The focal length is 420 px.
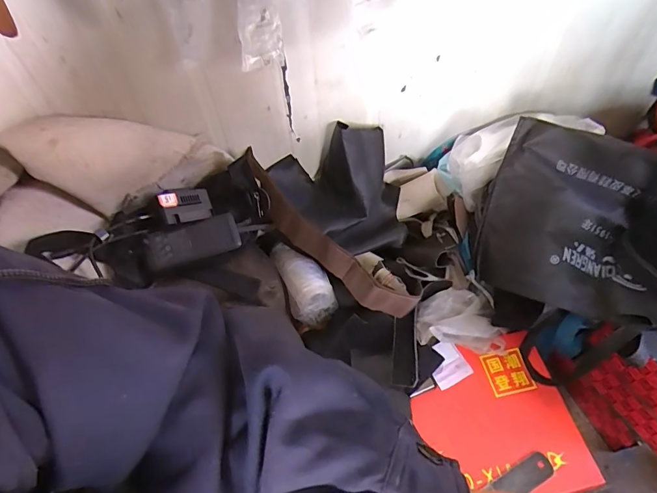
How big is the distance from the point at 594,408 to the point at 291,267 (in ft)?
1.781

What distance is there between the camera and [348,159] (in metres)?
0.665

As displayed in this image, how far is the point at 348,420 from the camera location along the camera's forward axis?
27.0 cm

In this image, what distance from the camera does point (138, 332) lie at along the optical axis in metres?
0.248

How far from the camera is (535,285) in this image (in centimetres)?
57.5

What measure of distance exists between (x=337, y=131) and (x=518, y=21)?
0.993 ft

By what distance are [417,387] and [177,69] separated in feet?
1.889

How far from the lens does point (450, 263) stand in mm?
687

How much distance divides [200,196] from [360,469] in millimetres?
464

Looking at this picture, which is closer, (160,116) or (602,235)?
(602,235)

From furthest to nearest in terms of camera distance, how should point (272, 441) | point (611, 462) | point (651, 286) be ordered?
1. point (611, 462)
2. point (651, 286)
3. point (272, 441)

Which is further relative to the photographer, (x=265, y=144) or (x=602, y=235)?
(x=265, y=144)

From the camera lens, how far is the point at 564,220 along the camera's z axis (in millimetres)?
579

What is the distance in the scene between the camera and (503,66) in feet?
2.202

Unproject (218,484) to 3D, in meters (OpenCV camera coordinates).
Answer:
(-0.066, 0.143, 0.251)

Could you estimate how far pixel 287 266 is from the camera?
0.750 meters

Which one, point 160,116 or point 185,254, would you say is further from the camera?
point 160,116

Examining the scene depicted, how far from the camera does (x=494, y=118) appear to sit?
744 millimetres

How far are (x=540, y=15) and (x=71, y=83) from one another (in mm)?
642

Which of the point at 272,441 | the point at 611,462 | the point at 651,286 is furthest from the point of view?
the point at 611,462

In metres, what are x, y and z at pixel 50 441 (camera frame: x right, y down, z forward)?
(-0.143, 0.100, 0.215)

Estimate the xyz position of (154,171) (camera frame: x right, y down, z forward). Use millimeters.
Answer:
(-251, -108, 605)

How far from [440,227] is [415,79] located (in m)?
0.249
